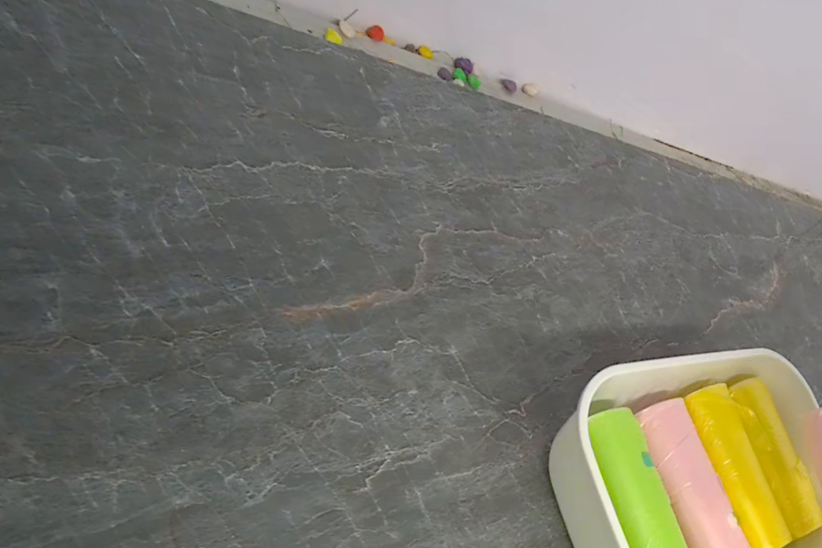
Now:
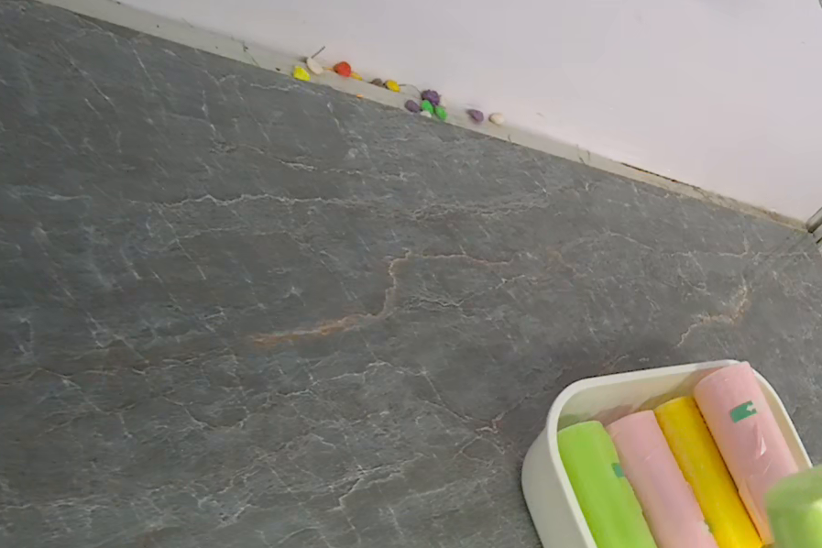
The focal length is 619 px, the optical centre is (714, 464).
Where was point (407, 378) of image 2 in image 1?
[435, 356]
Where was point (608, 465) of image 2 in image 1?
[637, 453]
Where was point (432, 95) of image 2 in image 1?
[465, 63]
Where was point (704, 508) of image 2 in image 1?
[733, 501]
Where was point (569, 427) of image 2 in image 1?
[599, 413]
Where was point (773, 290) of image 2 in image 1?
[804, 275]
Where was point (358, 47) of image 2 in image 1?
[393, 12]
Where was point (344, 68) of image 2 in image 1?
[376, 32]
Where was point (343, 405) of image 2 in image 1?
[371, 383]
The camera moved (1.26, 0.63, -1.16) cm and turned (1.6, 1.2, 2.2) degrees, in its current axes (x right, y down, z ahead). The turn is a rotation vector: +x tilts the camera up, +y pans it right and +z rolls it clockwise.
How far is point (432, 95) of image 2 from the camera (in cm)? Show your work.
Same point in image 1: (465, 63)
Lens distortion: small, but non-square pixels can throw off triangulation
Depth ≈ 51.0 cm
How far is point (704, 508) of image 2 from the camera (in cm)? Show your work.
Same point in image 1: (733, 501)
Lens distortion: small
Corrected for the turn = (733, 501) rotated by (-1.6, -1.2, -2.2) degrees = (722, 518)
Disparity in x = 722 − 704 = 18 px
Pixels from centre = 722 − 714 = 8 px
Depth = (focal length × move right − pixels from centre × move ahead) ÷ disparity = (619 × 1.26 − 8 × (-1.16)) ÷ 18 = (779.94 − (-9.28)) ÷ 18 = 789.22 ÷ 18 = 43.8 cm
